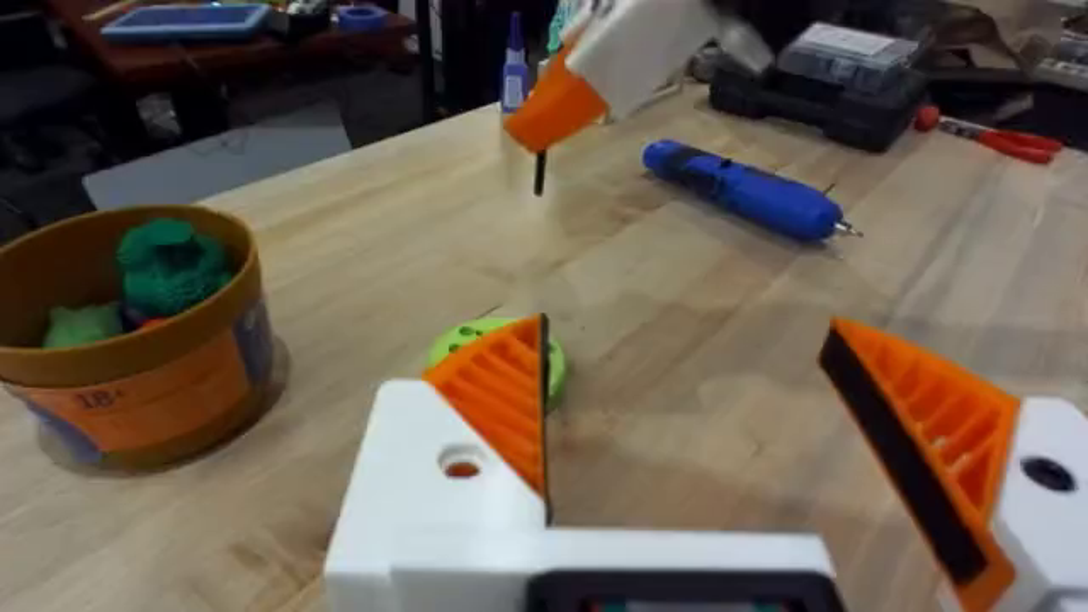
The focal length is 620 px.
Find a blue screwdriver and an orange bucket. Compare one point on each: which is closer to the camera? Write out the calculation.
Blue screwdriver: pixel (787, 206), depth: about 55.1 cm
Orange bucket: pixel (141, 396), depth: about 30.5 cm
Comparison: 30.5 < 55.1
Closer to the camera: orange bucket
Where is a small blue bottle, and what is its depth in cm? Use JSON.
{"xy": [515, 68], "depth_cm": 76.7}
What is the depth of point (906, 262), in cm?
54.9
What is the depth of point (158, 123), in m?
2.598
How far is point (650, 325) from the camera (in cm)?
46.5
